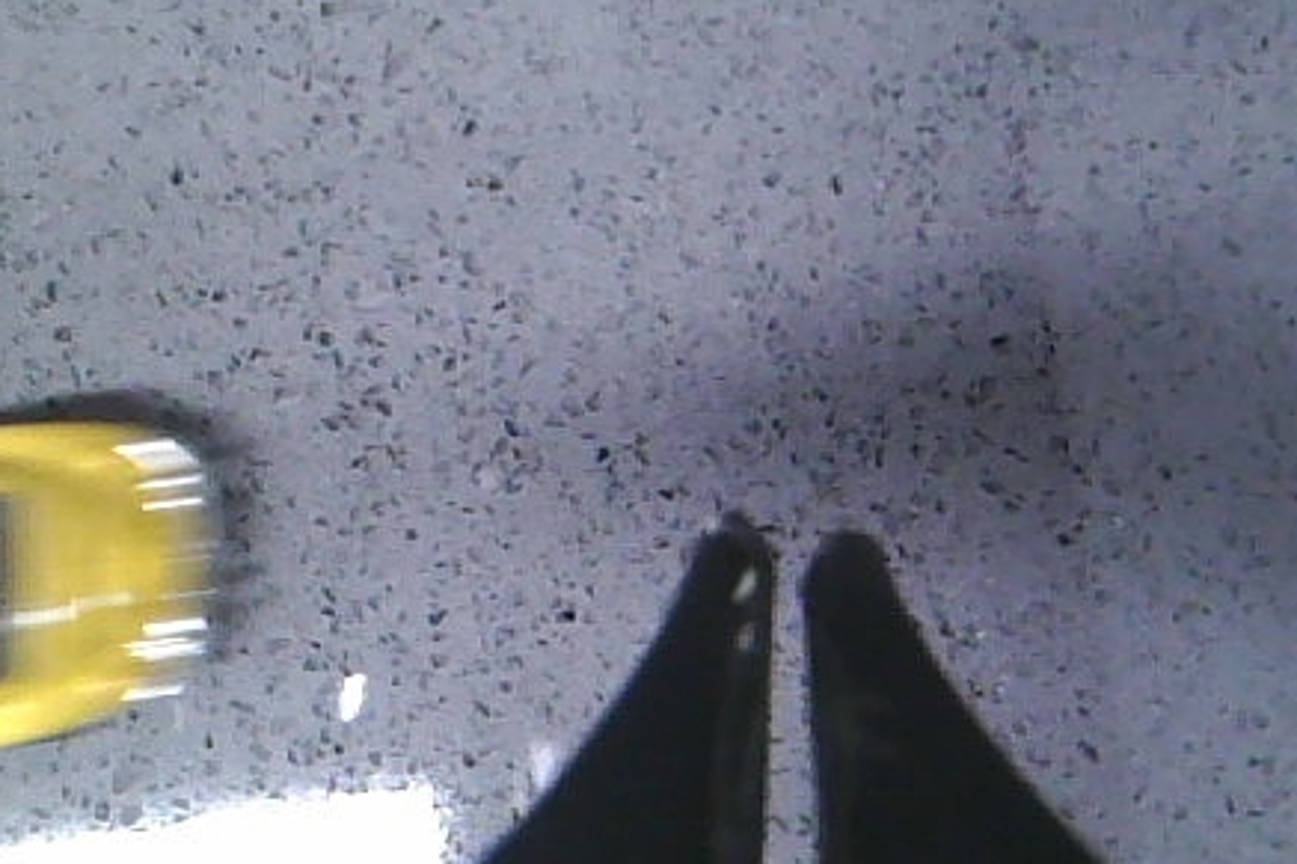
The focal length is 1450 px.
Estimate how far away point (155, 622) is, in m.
0.21
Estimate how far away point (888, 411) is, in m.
0.25
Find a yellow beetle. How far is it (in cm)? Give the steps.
Position in the image: (16, 571)
Edges: (2, 425), (22, 739)
Apparent span = sqrt((22 - 2)^2 + (739 - 425)^2) = 315 px
True span: about 4.5 cm
Depth = focal length * true span / apparent span = 1450 * 4.5 / 315 = 20.7 cm
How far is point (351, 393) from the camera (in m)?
0.24
